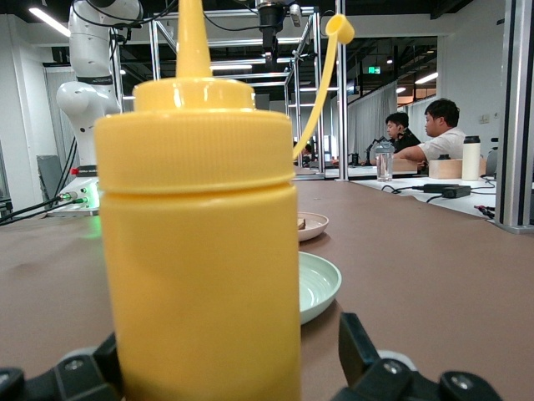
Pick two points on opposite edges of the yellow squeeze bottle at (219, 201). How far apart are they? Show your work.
Real size ~ 5.7 cm
Edges: (99, 210), (296, 196)
Size in pixels = sqrt((296 - 99)**2 + (210 - 196)**2) = 197 px
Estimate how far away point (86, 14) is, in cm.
92.3
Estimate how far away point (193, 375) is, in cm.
9.0
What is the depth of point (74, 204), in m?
0.991
